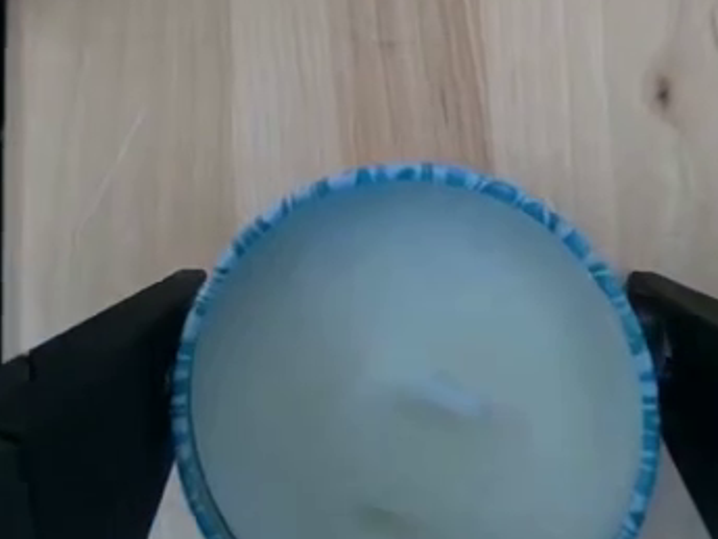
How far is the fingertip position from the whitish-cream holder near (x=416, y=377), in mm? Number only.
18

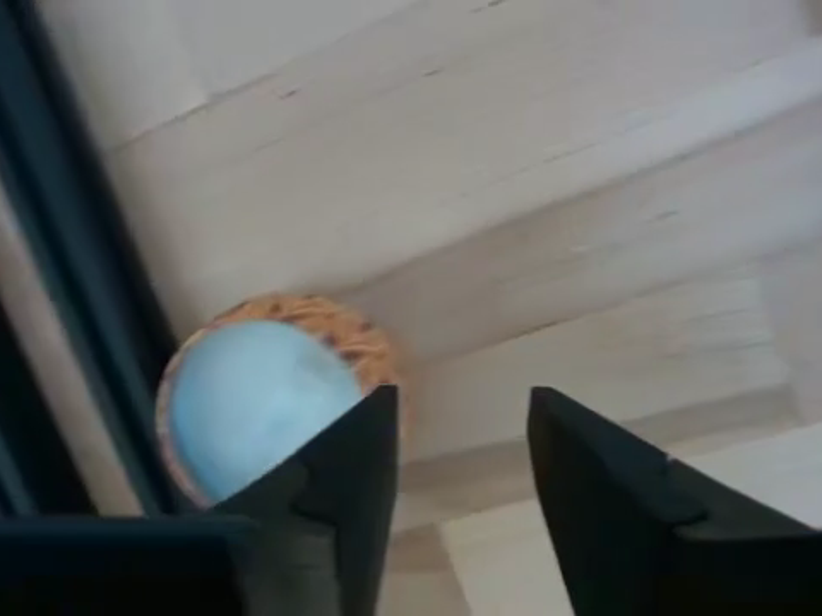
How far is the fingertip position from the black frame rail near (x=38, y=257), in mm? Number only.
140

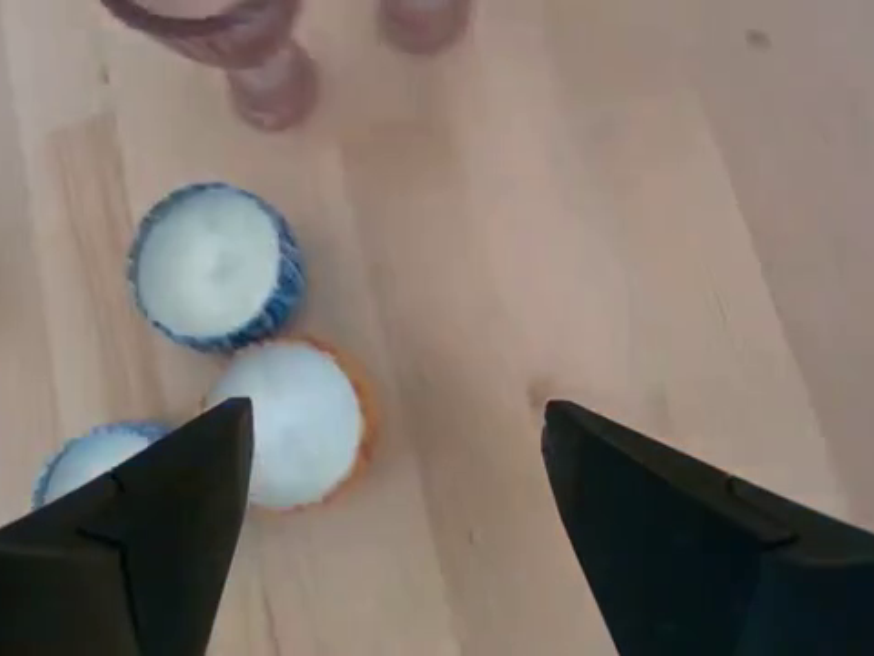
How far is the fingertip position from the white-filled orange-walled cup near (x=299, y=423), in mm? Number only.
95

